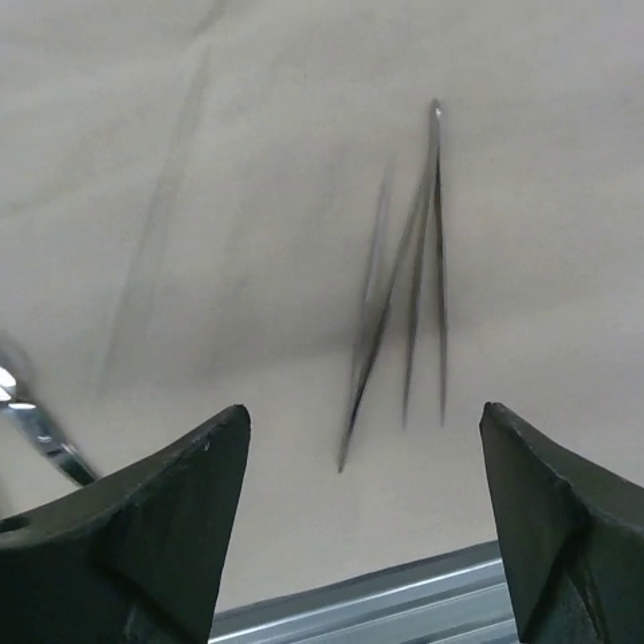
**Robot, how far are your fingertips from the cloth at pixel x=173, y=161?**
10.6 centimeters away.

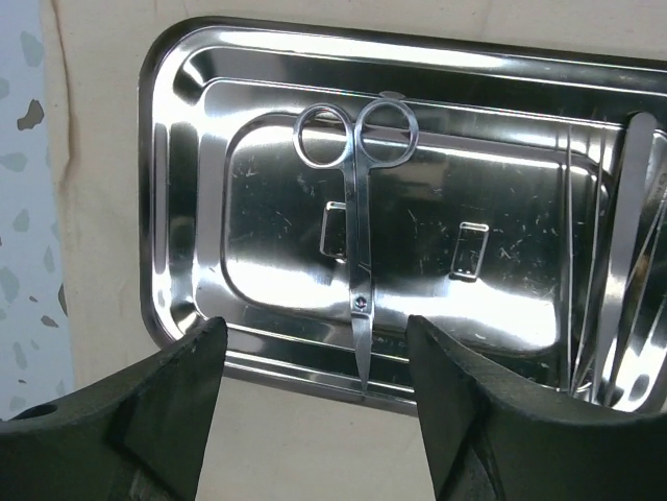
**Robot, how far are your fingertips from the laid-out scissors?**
7.2 centimeters away.

